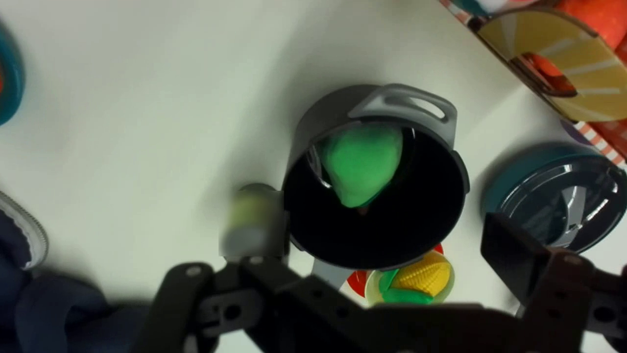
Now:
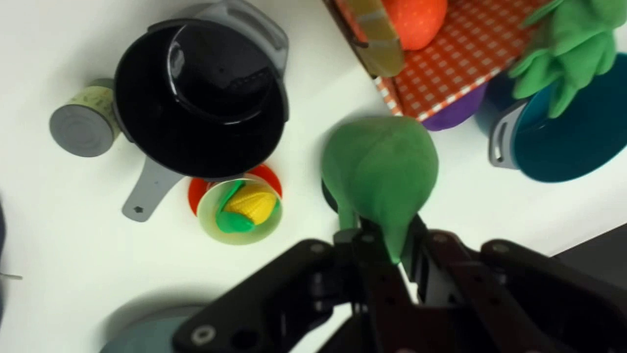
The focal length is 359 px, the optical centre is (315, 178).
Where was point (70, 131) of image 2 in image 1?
[241, 250]
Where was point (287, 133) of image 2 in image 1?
hidden
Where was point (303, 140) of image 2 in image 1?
hidden
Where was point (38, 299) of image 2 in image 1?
out of view
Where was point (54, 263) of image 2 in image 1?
out of view
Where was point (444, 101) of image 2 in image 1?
out of view
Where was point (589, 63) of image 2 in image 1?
out of view
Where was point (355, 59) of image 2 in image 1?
[503, 90]
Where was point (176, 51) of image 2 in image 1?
hidden
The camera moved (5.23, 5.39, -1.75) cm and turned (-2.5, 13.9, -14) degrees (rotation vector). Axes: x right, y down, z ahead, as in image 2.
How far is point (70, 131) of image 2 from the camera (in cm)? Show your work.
Match in image 1: (241, 250)
Lens distortion: small
Corrected for the turn = (241, 250) rotated by (2.5, -13.9, 14) degrees = (130, 207)
Shift in y = 207 - 131 = 76 px
Pixels from centre = 207 - 178 = 29 px
Depth = (focal length * move down - pixels from centre * move ahead) / shift = (359 * 5.39 - 29 * (-1.75)) / 76 = (1935.01 - (-50.75)) / 76 = 1985.76 / 76 = 26.1 cm
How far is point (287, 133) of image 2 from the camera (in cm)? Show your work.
Match in image 1: hidden, so can't triangulate
Depth: about 34.9 cm
